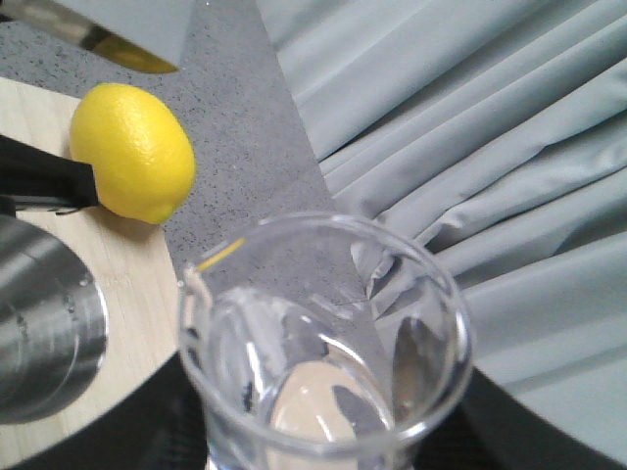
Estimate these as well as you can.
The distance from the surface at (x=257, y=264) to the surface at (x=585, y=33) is 21 inches.
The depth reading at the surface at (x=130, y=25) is 5 inches.
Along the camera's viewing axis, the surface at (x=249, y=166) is 20 inches out.
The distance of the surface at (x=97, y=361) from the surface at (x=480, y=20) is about 23 inches.
